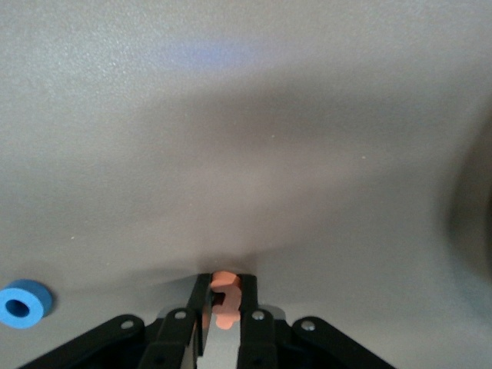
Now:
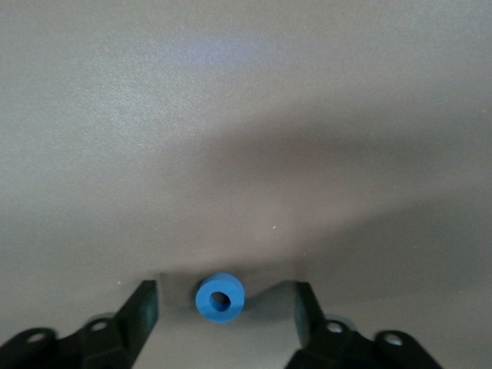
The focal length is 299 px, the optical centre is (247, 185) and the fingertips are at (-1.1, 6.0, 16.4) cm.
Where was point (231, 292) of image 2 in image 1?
[27, 301]
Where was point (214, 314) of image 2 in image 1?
[12, 320]
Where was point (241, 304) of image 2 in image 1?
[40, 312]
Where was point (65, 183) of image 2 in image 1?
out of view
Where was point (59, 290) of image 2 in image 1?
out of view
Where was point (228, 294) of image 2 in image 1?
[25, 302]
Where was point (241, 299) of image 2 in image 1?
[40, 308]
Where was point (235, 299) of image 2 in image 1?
[33, 307]
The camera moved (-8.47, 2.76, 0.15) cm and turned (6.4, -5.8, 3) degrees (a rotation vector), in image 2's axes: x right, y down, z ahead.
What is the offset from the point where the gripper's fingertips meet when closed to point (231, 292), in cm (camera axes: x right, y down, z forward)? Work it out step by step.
In image 1: (27, 301)
Lens distortion: small
Without the rotation = (27, 301) rotated by (-6.4, 5.8, -3) degrees = (68, 343)
Shift in x = 68 - 231 = -163 px
Pixels from centre = 68 - 247 = -179 px
Depth = (focal length × move right - pixels from centre × move ahead) / shift = (299 × (-8.47) - (-179) × 0.15) / (-163) = (-2532.53 - (-26.85)) / (-163) = -2505.68 / (-163) = 15.4 cm
Right of the camera = (x - centre x) × depth / focal length = (231 - 247) × 15.4 / 299 = -0.8 cm
Down from the camera = (y - centre y) × depth / focal length = (292 - 185) × 15.4 / 299 = 5.5 cm
From the fingertips = (right, down, depth) - fingertips = (-0.8, 5.5, 15.4) - (-1.1, 6.0, 16.4) = (0.3, -0.5, -1.0) cm
Between the fingers? yes
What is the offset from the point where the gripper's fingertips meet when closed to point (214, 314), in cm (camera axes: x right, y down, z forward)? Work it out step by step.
In image 1: (12, 320)
Lens distortion: small
Without the rotation = (12, 320) rotated by (-6.4, 5.8, -3) degrees = (54, 363)
Shift in x = 54 - 214 = -160 px
Pixels from centre = 54 - 247 = -193 px
Depth = (focal length × move right - pixels from centre × move ahead) / shift = (299 × (-8.47) - (-193) × 0.15) / (-160) = (-2532.53 - (-28.95)) / (-160) = -2503.58 / (-160) = 15.6 cm
Right of the camera = (x - centre x) × depth / focal length = (214 - 247) × 15.6 / 299 = -1.7 cm
Down from the camera = (y - centre y) × depth / focal length = (314 - 185) × 15.6 / 299 = 6.7 cm
From the fingertips = (right, down, depth) - fingertips = (-1.7, 6.7, 15.6) - (-1.1, 6.0, 16.4) = (-0.6, 0.7, -0.8) cm
Between the fingers? yes
